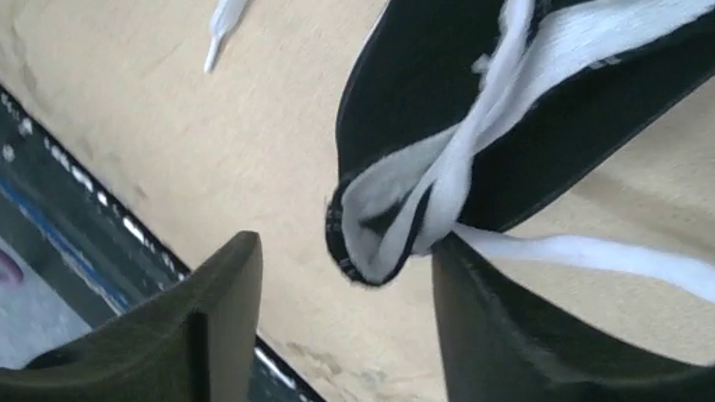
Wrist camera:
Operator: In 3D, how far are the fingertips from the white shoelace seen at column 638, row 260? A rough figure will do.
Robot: 9 cm
